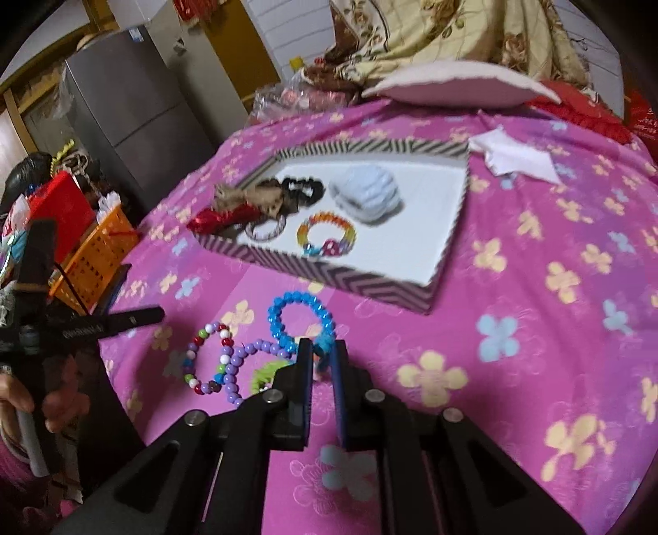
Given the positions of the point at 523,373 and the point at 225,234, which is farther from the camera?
the point at 225,234

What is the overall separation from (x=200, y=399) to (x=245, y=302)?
0.108 m

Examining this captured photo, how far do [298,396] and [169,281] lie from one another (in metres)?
0.340

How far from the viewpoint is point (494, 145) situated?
0.242 meters

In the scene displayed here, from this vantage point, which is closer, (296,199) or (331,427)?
(331,427)

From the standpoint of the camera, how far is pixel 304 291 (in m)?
0.231

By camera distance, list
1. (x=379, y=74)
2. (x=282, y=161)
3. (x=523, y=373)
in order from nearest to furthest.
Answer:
(x=523, y=373) → (x=282, y=161) → (x=379, y=74)

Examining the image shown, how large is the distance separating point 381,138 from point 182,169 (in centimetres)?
126.0

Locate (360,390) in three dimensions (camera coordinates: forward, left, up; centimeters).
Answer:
(8.3, -1.5, -3.8)

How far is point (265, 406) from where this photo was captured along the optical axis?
0.072 m

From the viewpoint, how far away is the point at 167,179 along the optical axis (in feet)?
3.725

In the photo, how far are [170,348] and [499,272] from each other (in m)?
0.337

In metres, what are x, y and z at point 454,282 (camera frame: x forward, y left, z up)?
(0.178, -0.108, -0.001)

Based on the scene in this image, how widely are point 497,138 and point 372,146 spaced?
0.200m

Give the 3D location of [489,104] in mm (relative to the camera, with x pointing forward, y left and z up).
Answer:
(341, -368, 378)

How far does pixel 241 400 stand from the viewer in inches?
6.88

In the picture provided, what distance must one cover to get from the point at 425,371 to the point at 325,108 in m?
0.910

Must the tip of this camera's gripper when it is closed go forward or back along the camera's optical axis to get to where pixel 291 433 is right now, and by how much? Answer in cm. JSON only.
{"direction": "back", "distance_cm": 6.4}

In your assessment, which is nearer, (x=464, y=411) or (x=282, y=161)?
(x=464, y=411)

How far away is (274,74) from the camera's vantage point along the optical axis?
99.7cm

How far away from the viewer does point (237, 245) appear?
10.18 inches

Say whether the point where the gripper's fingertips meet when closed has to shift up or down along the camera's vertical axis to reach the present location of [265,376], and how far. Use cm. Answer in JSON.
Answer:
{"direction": "down", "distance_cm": 3.7}

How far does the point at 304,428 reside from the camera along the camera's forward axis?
68 mm

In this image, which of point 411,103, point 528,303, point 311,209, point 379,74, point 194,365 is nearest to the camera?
point 528,303

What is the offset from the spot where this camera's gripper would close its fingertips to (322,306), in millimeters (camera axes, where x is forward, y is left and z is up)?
(76, -3, 16)

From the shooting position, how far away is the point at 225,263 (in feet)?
1.008

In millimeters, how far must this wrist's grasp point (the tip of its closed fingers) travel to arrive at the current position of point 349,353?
55
